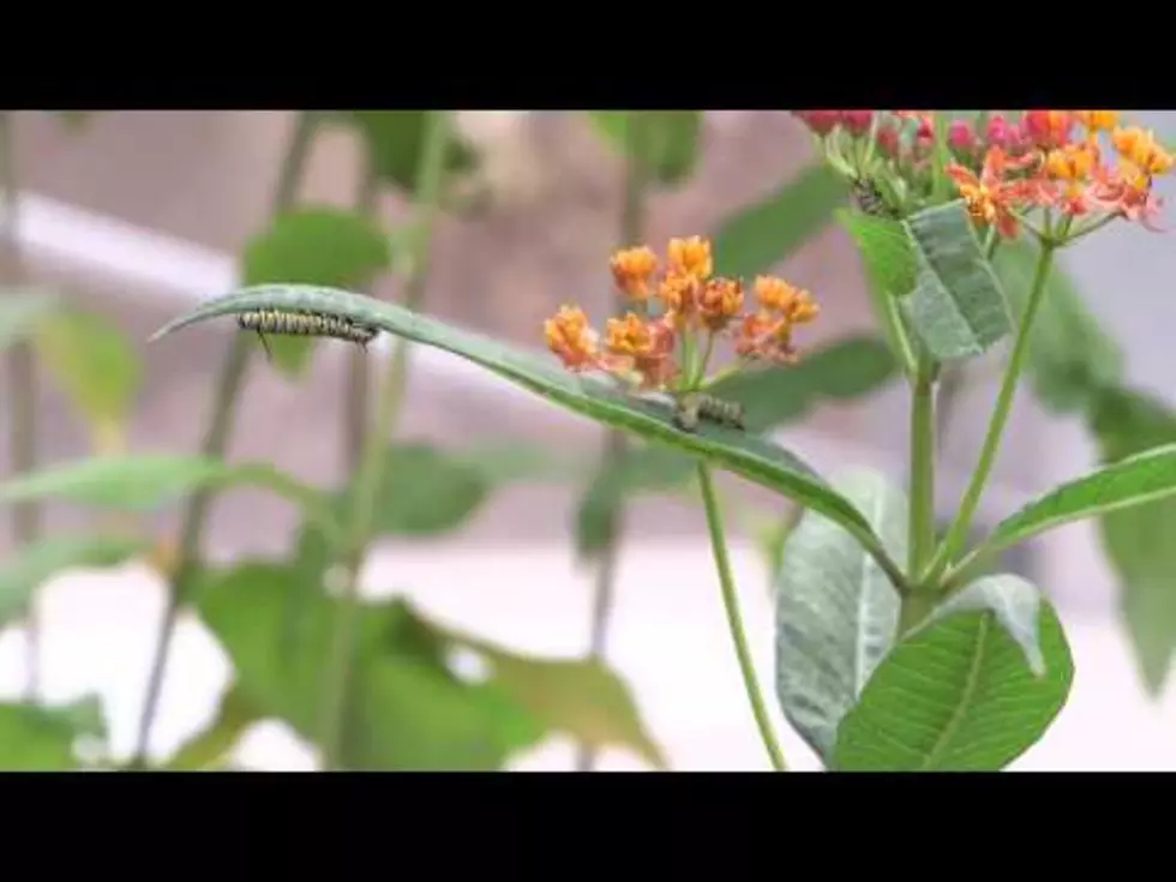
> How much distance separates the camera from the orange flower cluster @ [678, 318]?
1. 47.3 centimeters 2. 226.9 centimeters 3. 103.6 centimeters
1
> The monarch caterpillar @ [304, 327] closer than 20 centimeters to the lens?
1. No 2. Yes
1
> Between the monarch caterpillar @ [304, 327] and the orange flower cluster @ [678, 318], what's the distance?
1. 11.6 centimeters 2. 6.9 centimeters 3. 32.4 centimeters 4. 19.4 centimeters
2
